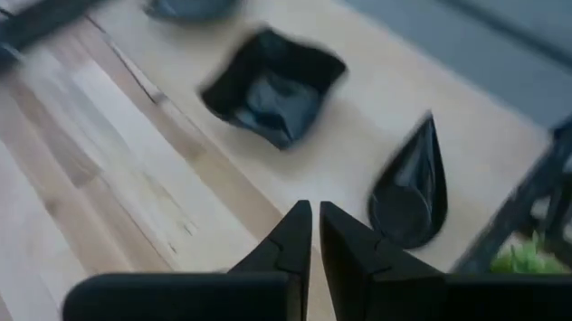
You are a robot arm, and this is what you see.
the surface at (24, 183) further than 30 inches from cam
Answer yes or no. no
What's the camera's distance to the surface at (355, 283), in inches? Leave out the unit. 2.7
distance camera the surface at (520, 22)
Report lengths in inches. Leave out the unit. 48.4
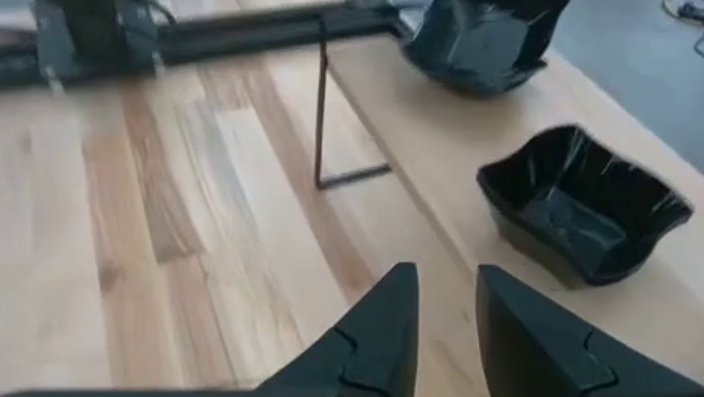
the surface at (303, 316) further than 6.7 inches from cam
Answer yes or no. yes
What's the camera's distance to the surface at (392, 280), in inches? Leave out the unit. 3.8
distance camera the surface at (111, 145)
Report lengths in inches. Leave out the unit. 21.1
